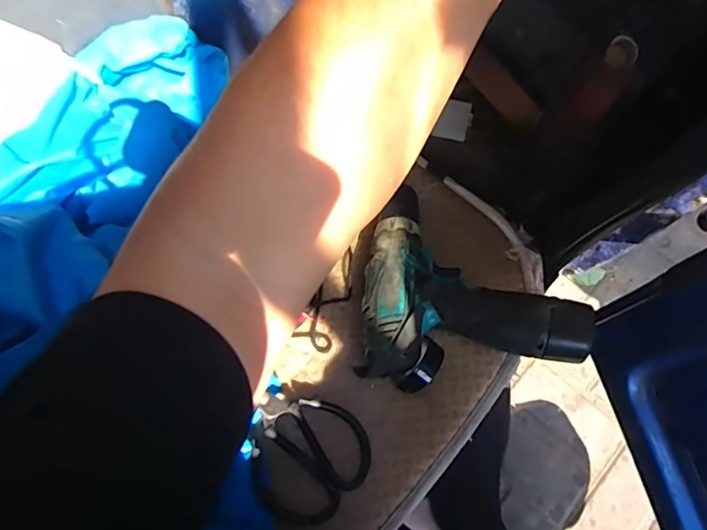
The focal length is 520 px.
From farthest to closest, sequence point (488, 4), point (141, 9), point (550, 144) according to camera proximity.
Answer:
point (141, 9)
point (550, 144)
point (488, 4)

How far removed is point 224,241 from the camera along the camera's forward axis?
8.78 inches

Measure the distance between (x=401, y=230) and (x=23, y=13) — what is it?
349 mm

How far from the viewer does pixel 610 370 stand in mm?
474

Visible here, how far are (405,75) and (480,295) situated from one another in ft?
0.875

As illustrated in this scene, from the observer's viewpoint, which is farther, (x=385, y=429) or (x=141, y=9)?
(x=141, y=9)

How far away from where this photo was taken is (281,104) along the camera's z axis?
8.48 inches

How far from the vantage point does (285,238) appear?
9.21 inches

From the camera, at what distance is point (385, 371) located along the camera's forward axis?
1.422ft

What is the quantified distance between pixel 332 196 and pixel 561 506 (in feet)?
2.554

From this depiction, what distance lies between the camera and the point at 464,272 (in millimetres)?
494

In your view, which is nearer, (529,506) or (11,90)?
(11,90)

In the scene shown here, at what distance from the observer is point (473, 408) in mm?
439

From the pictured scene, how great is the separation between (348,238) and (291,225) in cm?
3.2

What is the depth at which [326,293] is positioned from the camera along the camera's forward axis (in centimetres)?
51.1

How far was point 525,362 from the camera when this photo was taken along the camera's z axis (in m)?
0.863

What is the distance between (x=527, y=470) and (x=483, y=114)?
1.861 ft

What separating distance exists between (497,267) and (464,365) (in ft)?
0.335

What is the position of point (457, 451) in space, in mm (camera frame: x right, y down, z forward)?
(86, 153, 424)

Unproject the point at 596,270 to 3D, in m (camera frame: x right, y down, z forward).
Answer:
(0.419, 0.010, 0.869)

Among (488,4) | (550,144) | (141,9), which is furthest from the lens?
(141,9)

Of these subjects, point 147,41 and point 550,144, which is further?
point 147,41

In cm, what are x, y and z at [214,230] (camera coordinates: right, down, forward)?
(-5.7, -1.4, 22.0)
